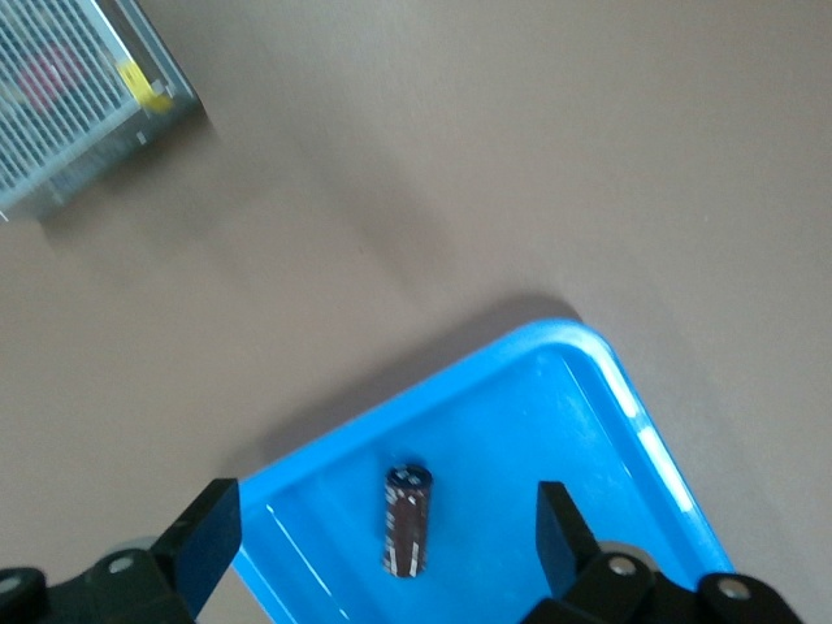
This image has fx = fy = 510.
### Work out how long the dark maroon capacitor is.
About 6.6 cm

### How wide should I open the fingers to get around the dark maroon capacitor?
About 2.4 cm

